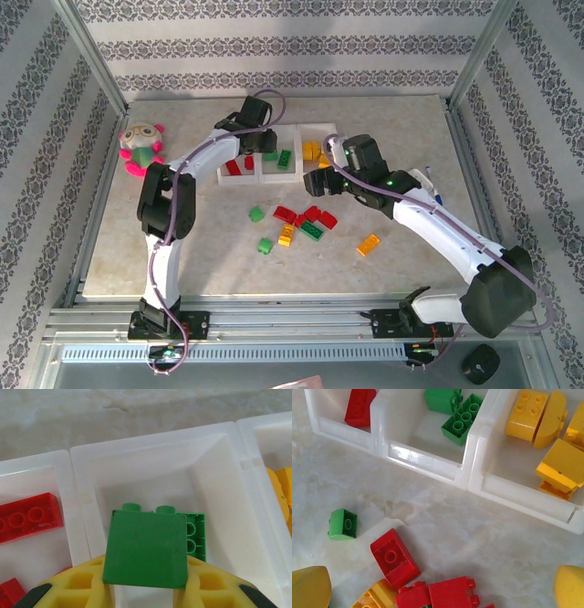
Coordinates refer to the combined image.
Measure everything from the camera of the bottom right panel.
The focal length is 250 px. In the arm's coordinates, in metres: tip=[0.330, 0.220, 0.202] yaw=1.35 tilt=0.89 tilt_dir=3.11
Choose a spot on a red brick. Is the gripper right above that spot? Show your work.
Red brick: pixel (359, 403)
Where the gripper would land: (483, 587)
Offset right in the picture: about -0.157 m
Offset up in the picture: about 0.249 m
Picture right, in the arm's axes = (cos(yaw), sin(yaw)) = (cos(1.35), sin(1.35)) = (0.219, 0.976)
Picture up, in the arm's axes = (-sin(yaw), cos(yaw)) = (-0.976, 0.219)
Move = offset right * picture right + offset up * picture up = -0.157 * (0.219, 0.976) + 0.249 * (-0.976, 0.219) = (-0.277, -0.099) m
Goal = tip + move = (0.330, 0.220) + (-0.277, -0.099) = (0.053, 0.121) m
Distance to move = sqrt((-0.277)^2 + (-0.099)^2) = 0.294 m
Lined up (within 0.02 m)? 0.294 >= 0.02, so no
